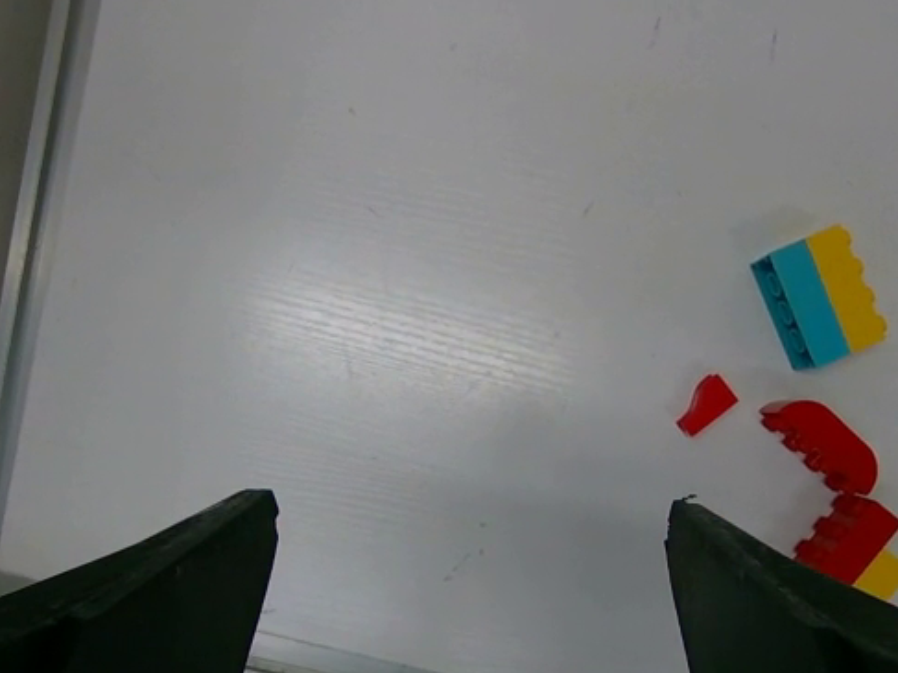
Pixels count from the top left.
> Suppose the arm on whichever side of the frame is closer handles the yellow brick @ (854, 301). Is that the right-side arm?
Yes
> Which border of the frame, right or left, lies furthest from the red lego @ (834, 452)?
Left
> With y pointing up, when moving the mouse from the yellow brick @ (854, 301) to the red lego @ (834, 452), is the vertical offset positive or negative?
Negative
